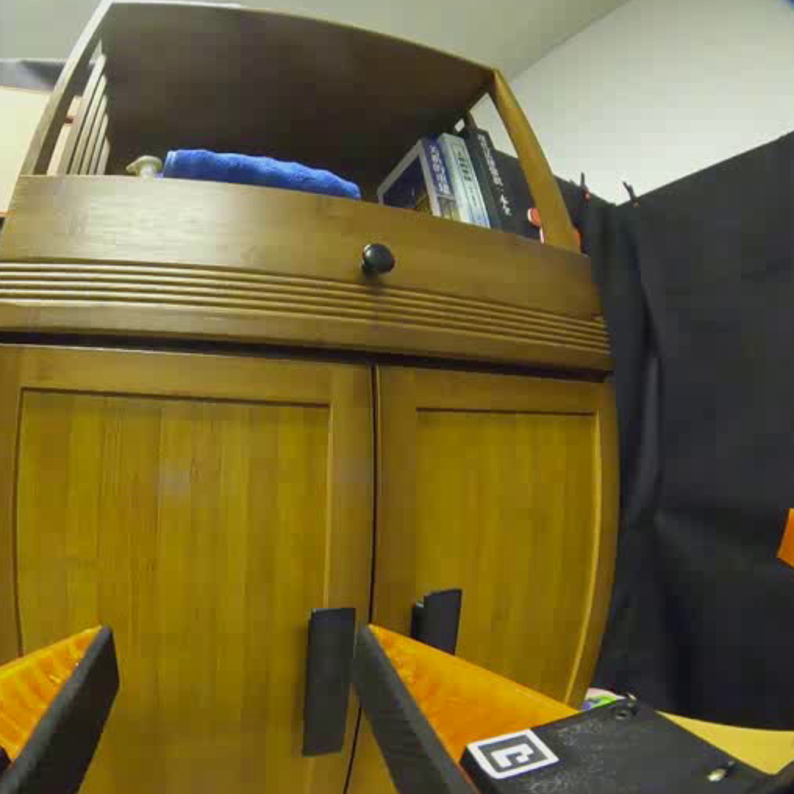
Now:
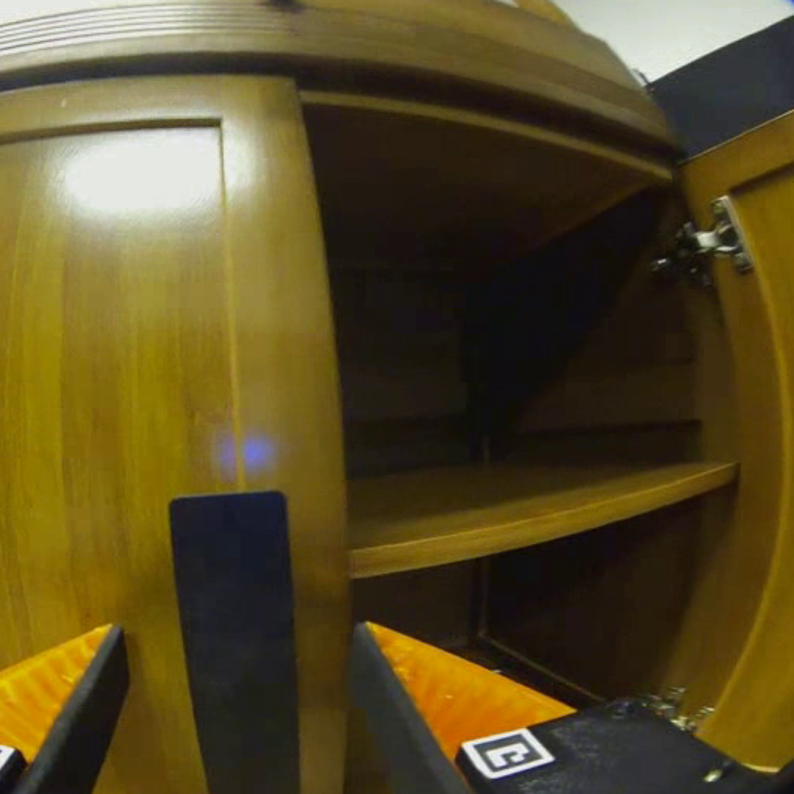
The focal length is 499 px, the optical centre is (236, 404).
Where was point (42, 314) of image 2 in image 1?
[244, 513]
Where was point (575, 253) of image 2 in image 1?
hidden
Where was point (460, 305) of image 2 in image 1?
hidden
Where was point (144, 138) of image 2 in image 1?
[293, 408]
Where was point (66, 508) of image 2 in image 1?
[251, 602]
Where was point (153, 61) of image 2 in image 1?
[298, 346]
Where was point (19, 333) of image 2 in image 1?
[232, 522]
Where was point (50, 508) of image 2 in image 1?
[244, 602]
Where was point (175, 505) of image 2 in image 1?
[318, 606]
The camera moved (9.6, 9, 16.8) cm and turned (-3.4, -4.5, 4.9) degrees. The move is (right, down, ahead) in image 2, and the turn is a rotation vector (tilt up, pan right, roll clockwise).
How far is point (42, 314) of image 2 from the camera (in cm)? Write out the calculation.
Match in image 1: (244, 513)
Lens distortion: too large to triangulate
Depth by eye ≈ 14.6 cm
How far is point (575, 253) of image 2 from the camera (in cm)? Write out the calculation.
Match in image 1: hidden, so can't triangulate
Depth by eye ≈ 31.4 cm
